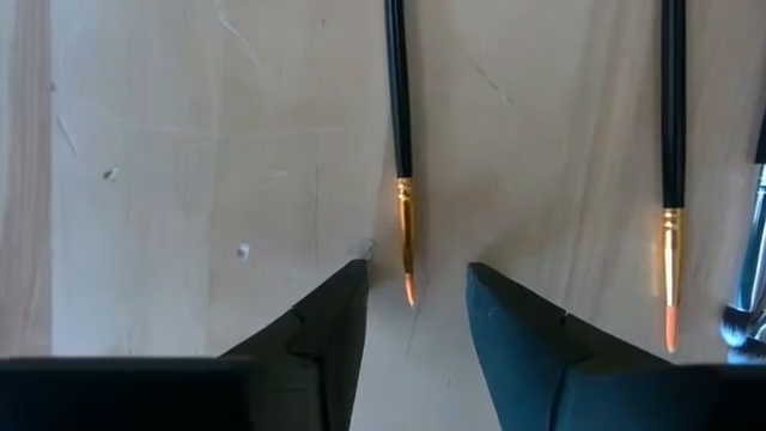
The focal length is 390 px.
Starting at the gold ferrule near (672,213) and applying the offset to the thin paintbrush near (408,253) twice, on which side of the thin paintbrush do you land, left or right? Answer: left
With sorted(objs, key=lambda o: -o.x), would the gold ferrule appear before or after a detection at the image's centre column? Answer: before
